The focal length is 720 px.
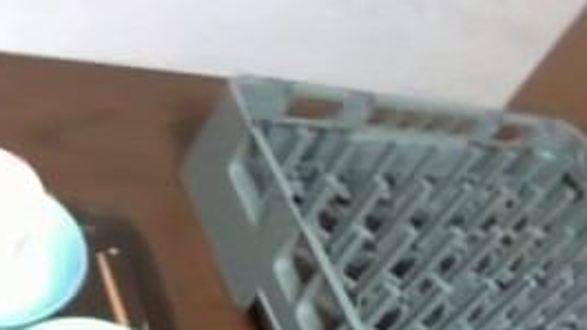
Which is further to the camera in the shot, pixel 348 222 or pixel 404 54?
pixel 404 54

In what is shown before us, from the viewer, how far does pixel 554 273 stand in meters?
0.745

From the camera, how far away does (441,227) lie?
0.688 m

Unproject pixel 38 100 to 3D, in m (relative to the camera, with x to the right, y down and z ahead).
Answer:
(-0.216, -0.053, 0.611)

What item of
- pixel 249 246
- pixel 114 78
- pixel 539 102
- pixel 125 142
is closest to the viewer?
pixel 249 246

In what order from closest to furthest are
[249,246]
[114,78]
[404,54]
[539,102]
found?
[249,246]
[114,78]
[404,54]
[539,102]

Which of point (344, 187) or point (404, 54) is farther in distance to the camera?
point (404, 54)

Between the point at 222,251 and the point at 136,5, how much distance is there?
248 mm

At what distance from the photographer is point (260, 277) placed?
523mm

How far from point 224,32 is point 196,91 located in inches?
2.57

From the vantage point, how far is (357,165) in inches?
27.28

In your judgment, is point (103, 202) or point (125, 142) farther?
point (125, 142)

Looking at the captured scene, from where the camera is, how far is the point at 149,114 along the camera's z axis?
665 millimetres

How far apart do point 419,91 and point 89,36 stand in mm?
434

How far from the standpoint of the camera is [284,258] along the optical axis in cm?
51.1

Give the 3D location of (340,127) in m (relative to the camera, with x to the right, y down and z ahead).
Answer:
(0.041, -0.033, 0.660)

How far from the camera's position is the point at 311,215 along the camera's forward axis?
25.36 inches

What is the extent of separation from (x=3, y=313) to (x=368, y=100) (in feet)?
1.239

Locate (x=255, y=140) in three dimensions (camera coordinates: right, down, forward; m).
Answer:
(-0.029, -0.017, 0.544)

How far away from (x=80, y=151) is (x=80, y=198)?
55mm

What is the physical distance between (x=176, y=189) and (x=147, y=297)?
12.6 cm

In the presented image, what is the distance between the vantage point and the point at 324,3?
0.756m

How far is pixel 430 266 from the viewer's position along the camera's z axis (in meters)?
0.642
